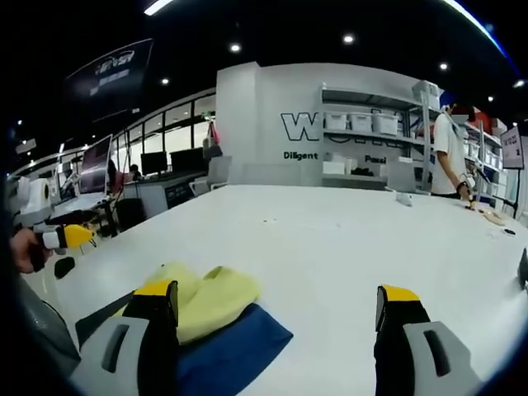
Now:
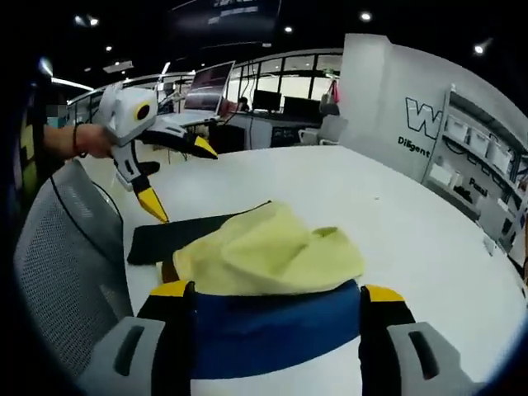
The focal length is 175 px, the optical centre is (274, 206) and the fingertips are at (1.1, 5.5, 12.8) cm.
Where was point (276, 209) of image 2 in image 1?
[167, 270]
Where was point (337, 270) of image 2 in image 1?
[232, 301]
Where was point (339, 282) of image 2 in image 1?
[239, 310]
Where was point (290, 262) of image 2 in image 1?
[184, 310]
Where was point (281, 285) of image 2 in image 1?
[183, 333]
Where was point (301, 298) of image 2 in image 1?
[212, 336]
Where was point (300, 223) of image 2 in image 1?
[191, 274]
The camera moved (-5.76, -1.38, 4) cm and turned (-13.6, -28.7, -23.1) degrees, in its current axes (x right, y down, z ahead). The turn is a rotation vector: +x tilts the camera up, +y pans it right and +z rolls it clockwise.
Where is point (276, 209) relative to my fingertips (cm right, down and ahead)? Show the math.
Same point in image 1: (167, 270)
Lens distortion: too large to triangulate
Depth ≈ 26.5 cm
Right of the camera = (x - centre x) * depth / focal length = (276 - 274) * 26.5 / 175 = 0.3 cm
Down from the camera = (y - centre y) * depth / focal length = (209 - 206) * 26.5 / 175 = 0.5 cm
Offset = (right, down, depth) - fingertips = (0.3, 0.5, 26.5) - (1.1, 5.5, 12.8) = (-0.8, -5.0, 13.7) cm
If I closed now, would that point be between the fingertips? no
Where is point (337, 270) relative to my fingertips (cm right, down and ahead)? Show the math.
Same point in image 1: (232, 301)
Lens distortion: too large to triangulate
Depth ≈ 18.6 cm
Right of the camera ≈ 7.5 cm
Down from the camera ≈ 7.5 cm
Offset = (right, down, depth) - fingertips = (7.5, 7.5, 18.6) - (1.1, 5.5, 12.8) = (6.4, 2.0, 5.8) cm
If I closed now, would that point be between the fingertips? no
